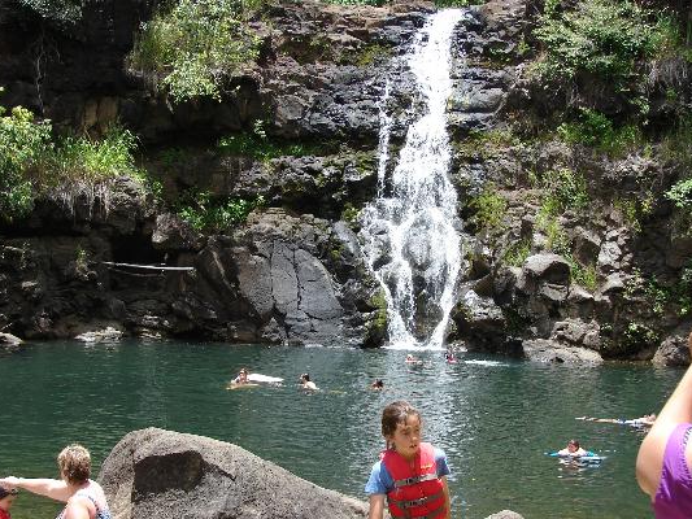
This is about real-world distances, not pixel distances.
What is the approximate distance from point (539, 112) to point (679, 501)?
117 feet

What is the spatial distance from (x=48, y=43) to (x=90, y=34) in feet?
5.77

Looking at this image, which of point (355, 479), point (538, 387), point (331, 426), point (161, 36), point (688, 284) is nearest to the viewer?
point (355, 479)

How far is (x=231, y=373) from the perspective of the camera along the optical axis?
25.7 meters

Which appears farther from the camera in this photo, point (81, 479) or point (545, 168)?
point (545, 168)

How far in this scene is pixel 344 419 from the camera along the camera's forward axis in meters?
19.3

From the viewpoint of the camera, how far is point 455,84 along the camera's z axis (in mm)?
39149

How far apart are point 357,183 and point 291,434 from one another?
2023 cm

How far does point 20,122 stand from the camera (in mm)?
29719

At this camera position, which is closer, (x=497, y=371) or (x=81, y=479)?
(x=81, y=479)

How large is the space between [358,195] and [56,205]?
12.0 meters

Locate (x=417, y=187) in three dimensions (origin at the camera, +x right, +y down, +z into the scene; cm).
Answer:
(296, -299, 3661)

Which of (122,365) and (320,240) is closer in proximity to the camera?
(122,365)

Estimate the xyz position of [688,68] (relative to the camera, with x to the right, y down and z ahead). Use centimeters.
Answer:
(1318, -736, 3377)

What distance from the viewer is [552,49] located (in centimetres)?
3597

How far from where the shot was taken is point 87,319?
34691 millimetres

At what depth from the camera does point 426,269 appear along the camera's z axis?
34424 millimetres

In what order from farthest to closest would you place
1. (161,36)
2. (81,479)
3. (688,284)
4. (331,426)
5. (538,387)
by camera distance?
(161,36), (688,284), (538,387), (331,426), (81,479)

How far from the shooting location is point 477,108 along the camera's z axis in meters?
38.3

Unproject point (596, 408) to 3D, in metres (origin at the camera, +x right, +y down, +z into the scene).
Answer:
(5.93, 3.52, 20.82)

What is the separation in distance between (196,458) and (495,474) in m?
7.54

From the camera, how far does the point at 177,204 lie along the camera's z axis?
37.3m

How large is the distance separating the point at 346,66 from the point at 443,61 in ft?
14.5
